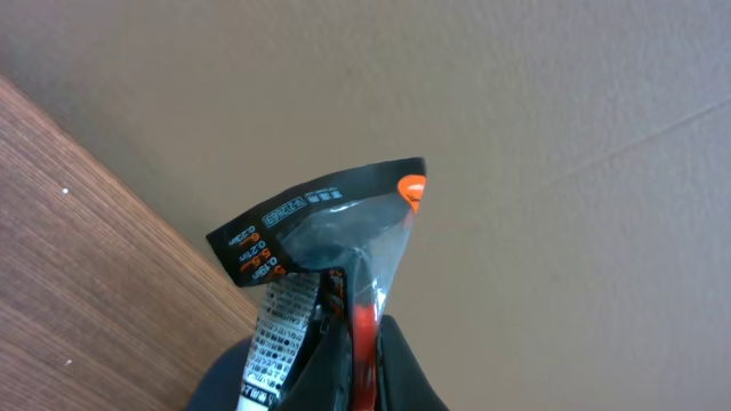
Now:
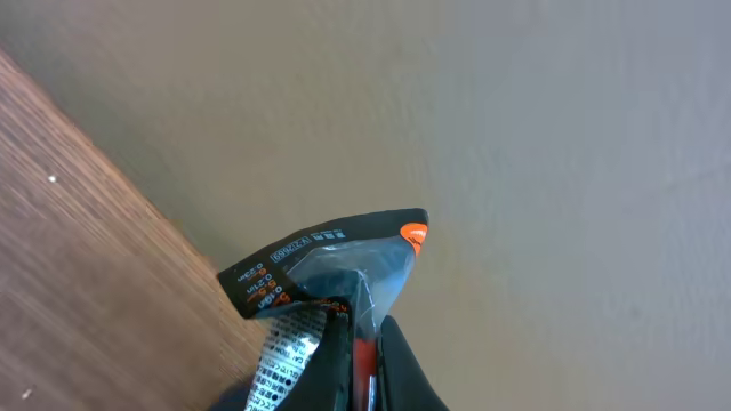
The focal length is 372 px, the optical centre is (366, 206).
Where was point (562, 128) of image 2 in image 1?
[486, 130]
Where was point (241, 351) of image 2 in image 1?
[233, 325]
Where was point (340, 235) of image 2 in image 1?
moved
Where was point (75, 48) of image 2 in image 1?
[72, 74]
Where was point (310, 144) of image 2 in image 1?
[282, 149]
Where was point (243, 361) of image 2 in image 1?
[235, 333]
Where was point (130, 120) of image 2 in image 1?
[124, 134]
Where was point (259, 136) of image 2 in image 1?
[238, 144]
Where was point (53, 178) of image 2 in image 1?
[66, 190]
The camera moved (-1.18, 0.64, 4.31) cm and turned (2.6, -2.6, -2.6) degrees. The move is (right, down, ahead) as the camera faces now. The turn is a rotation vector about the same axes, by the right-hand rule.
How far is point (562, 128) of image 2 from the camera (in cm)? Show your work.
In image 1: (486, 130)
Lens distortion: small
Without the rotation = (486, 130) rotated by (-2.6, 2.6, 2.6) degrees = (507, 152)
Parallax in x = 507 - 562 = -55 px
Pixels from centre = 507 - 366 = 141 px
Depth = (focal length * move right - pixels from centre * move ahead) / parallax = (372 * (-1.18) - 141 * 4.31) / (-55) = (-438.96 - 607.71) / (-55) = -1046.67 / (-55) = 19.0 cm
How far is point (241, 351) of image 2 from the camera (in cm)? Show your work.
In image 1: (233, 325)
Lens distortion: small
Without the rotation = (233, 325) rotated by (-2.6, 2.6, 2.6) degrees = (244, 336)
Parallax in y = 336 - 351 = -15 px
Pixels from centre = 336 - 206 = 130 px
Depth = (focal length * move down - pixels from centre * move ahead) / parallax = (372 * 0.64 - 130 * 4.31) / (-15) = (238.08 - 560.3) / (-15) = -322.22 / (-15) = 21.5 cm
